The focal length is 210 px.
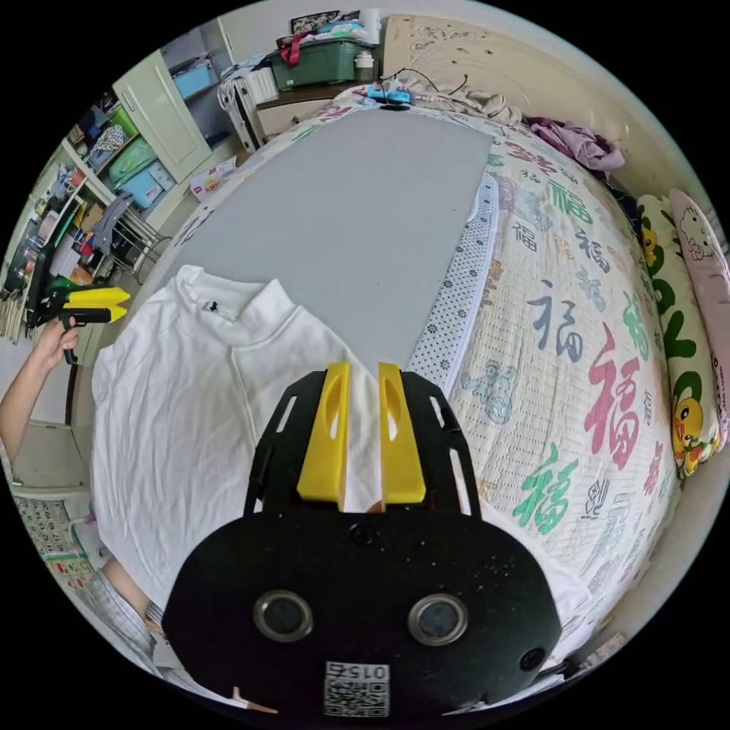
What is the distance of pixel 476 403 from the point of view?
0.203 meters

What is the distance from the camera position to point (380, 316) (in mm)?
222

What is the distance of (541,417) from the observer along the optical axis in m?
0.195

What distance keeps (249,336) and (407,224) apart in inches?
9.70

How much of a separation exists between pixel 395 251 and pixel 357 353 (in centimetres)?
13.8

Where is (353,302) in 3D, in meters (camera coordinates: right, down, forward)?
(-0.013, -0.075, 0.227)

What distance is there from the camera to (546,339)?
0.211 metres

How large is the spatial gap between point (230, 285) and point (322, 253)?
127 millimetres

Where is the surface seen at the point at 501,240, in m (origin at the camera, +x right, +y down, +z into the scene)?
(0.198, -0.189, 0.240)

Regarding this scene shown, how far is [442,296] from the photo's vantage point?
0.223 metres

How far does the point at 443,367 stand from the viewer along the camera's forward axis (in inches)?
8.22

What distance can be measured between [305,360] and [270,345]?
0.043m

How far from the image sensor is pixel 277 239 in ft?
0.837

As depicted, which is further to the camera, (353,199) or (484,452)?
(353,199)

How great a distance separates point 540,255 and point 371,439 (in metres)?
0.368

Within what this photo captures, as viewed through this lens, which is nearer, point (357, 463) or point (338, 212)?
point (357, 463)

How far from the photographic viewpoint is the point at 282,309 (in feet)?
0.713

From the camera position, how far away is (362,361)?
212 millimetres

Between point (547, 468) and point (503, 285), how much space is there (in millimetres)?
231

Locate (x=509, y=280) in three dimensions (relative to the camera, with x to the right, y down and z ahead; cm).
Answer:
(18.6, -11.7, 22.6)
